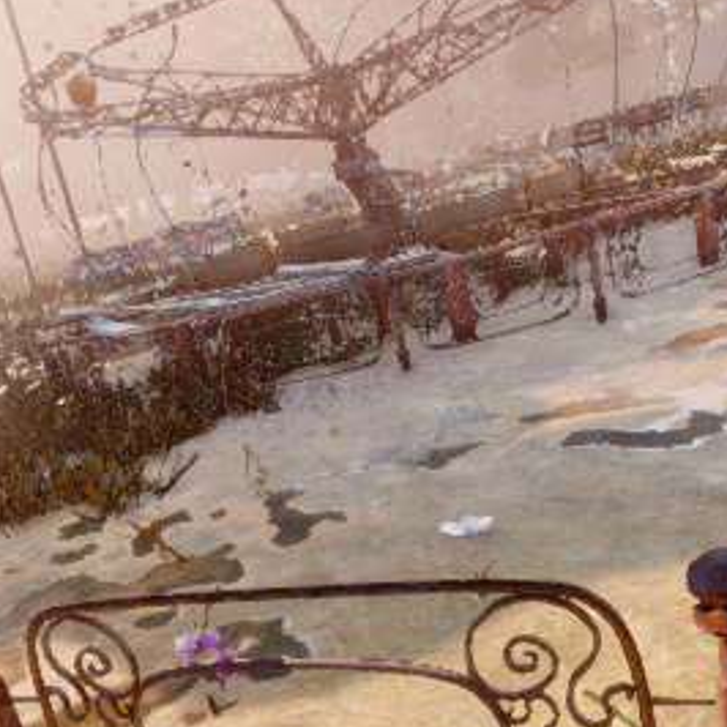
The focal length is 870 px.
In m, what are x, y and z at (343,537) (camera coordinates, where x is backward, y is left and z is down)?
(-4.99, 0.13, 1.03)

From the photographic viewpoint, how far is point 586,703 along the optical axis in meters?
2.99

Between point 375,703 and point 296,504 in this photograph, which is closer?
point 375,703

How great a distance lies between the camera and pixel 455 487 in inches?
213

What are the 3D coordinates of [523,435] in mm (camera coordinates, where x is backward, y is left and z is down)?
(-6049, -1043, 532)

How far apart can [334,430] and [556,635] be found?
4.06 m

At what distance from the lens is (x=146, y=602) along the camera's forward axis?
213 cm

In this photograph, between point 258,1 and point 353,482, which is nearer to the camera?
point 353,482

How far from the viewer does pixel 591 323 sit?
9.27 metres

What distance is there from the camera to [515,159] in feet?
126

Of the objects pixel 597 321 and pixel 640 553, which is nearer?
pixel 640 553

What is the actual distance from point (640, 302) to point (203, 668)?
8366 millimetres

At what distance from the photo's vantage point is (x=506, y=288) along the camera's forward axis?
12796 mm

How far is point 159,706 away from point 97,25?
68780mm

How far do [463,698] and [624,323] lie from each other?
20.7 feet

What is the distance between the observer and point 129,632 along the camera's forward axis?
14.2 ft

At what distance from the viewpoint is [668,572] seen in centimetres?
386

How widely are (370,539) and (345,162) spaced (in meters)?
10.9

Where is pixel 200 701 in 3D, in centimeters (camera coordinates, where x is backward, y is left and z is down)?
(-351, 70, 145)

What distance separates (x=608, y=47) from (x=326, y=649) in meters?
56.0

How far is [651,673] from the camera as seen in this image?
3.12 m

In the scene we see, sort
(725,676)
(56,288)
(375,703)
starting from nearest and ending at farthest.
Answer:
(725,676) < (375,703) < (56,288)

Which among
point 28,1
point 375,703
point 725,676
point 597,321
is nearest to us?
point 725,676
